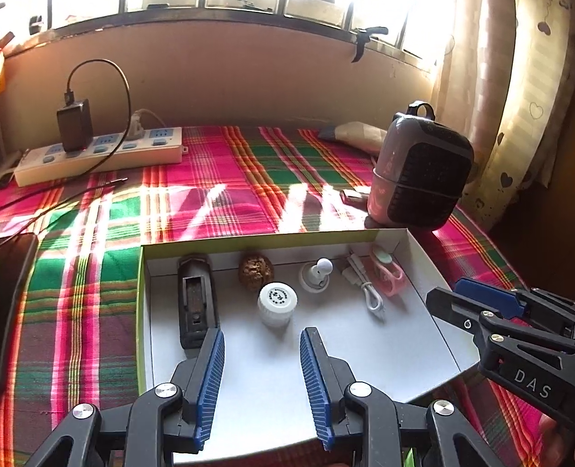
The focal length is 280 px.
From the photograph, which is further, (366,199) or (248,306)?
(366,199)

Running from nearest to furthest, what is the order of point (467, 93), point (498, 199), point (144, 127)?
point (144, 127) < point (467, 93) < point (498, 199)

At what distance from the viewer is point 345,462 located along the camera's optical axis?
0.128m

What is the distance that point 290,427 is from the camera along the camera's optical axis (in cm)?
14.1

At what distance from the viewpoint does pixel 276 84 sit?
0.480 metres

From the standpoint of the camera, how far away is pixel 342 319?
0.210 m

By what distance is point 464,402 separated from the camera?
0.555 ft

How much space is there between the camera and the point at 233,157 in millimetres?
381

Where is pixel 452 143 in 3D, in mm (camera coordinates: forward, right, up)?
(252, 176, 99)

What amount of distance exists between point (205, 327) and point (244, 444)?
76 millimetres

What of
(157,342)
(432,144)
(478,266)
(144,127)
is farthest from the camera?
(144,127)

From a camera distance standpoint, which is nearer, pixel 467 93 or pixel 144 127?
pixel 144 127

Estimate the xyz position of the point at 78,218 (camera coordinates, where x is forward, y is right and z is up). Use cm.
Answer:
(23.4, -21.5, 2.2)

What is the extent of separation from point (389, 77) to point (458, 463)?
661 mm

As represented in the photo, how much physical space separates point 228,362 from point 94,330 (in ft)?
0.329

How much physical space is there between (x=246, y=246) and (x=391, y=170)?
6.69 inches

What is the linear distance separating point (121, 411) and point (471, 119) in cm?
58.6

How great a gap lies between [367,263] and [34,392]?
0.969 ft

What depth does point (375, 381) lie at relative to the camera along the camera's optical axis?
0.175 m

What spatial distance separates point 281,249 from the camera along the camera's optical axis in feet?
0.744

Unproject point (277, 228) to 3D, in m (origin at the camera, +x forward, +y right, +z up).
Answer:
(0.277, -0.009, 0.005)

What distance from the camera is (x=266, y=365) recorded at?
0.556 ft

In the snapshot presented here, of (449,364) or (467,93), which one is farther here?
(467,93)
